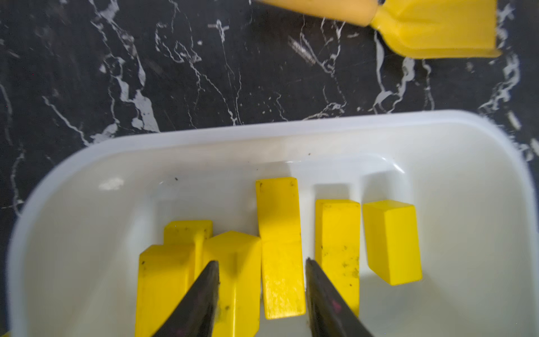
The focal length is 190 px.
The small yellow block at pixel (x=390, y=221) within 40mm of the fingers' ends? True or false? False
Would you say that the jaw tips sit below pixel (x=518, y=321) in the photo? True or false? False
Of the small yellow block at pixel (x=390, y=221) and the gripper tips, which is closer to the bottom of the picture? The gripper tips
